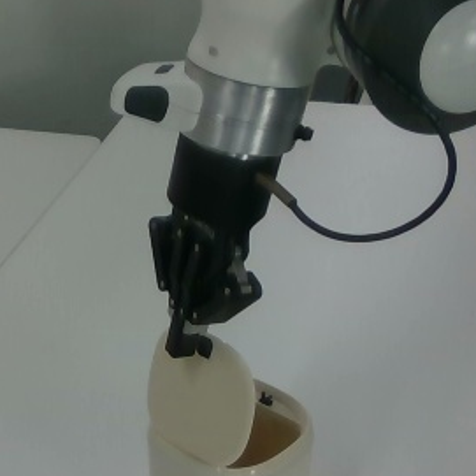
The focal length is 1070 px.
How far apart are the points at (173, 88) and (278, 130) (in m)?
0.076
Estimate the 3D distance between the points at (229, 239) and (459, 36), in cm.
21.3
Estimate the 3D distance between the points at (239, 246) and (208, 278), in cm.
3.5
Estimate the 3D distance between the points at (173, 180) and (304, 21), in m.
0.144
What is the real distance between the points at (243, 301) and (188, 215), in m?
0.073
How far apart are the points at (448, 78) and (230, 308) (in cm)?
23.0
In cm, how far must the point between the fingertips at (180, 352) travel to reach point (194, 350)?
1.8
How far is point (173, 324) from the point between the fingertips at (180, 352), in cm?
2.9
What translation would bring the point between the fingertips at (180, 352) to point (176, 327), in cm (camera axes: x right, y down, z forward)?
-0.5, -1.8, -2.2
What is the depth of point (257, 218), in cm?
75.8
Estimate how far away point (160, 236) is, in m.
0.834
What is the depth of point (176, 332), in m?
0.831
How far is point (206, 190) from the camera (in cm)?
74.0
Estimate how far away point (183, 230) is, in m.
0.794
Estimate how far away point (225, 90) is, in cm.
69.6
